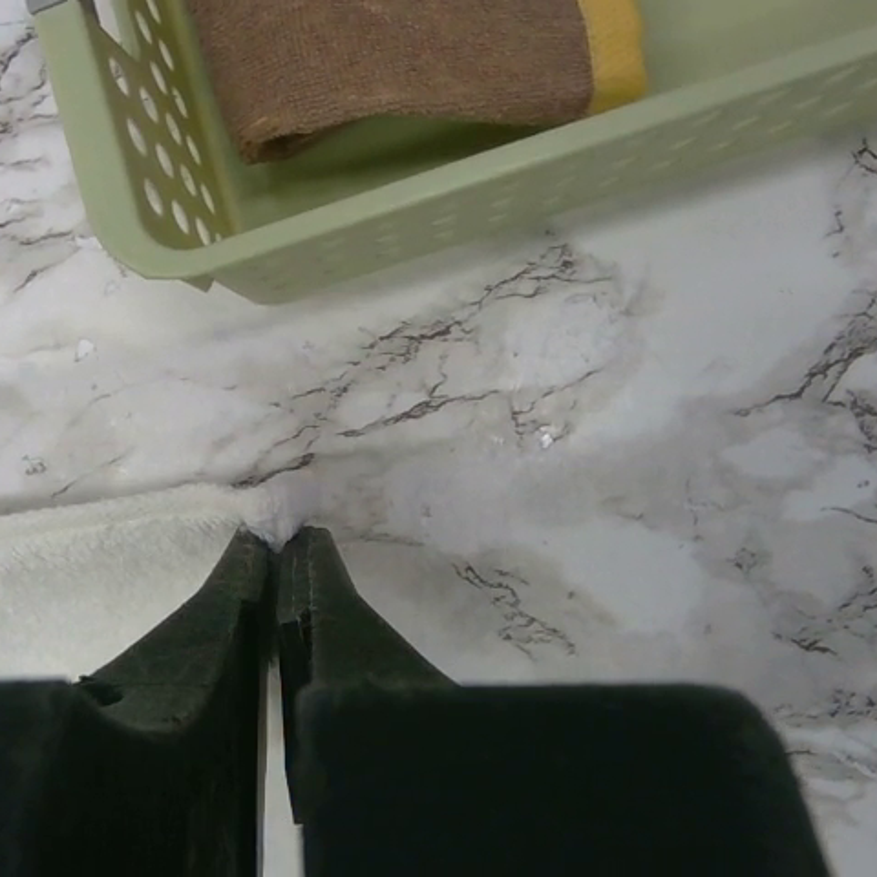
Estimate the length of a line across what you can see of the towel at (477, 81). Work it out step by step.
Actual span ≈ 10.8 cm
Edge pixels: (212, 81), (644, 81)
Apparent span = 644 − 212 = 432 px
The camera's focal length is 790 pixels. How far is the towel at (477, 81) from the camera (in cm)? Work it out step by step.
Distance from the camera = focal length × actual span / apparent span = 790 × 10.8 / 432 = 19.8 cm
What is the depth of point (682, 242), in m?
0.227
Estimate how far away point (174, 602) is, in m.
0.242
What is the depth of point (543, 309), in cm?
23.2
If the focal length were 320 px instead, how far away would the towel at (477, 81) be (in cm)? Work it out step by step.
Distance from the camera = focal length × actual span / apparent span = 320 × 10.8 / 432 = 8.0 cm
